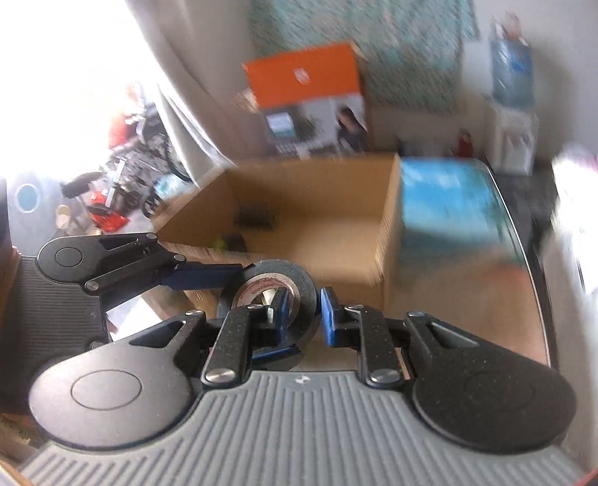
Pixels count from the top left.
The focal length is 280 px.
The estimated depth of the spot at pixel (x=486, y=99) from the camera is 129 centimeters.
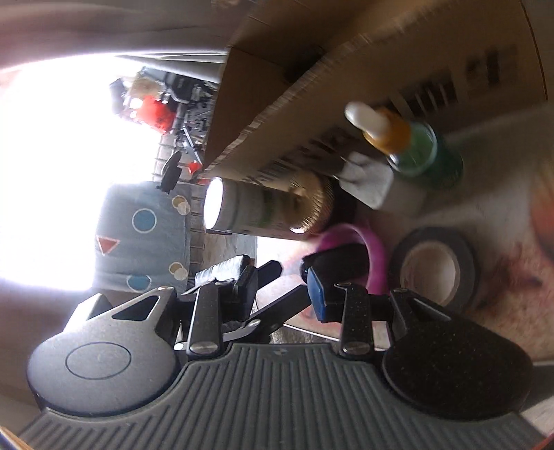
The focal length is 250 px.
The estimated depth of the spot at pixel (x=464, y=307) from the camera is 13 centimeters.
